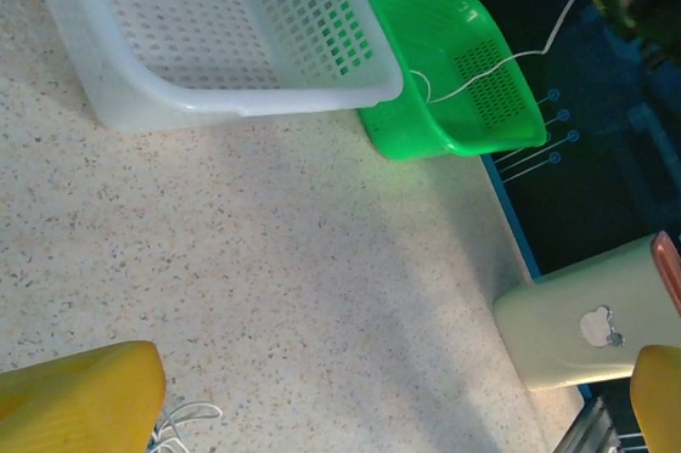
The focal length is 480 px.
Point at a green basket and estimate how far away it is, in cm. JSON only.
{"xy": [442, 32], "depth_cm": 76.0}
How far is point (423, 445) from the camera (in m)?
0.413
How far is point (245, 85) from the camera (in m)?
0.422
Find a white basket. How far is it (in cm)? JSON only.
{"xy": [201, 15], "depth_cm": 41.5}
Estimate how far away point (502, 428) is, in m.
0.510
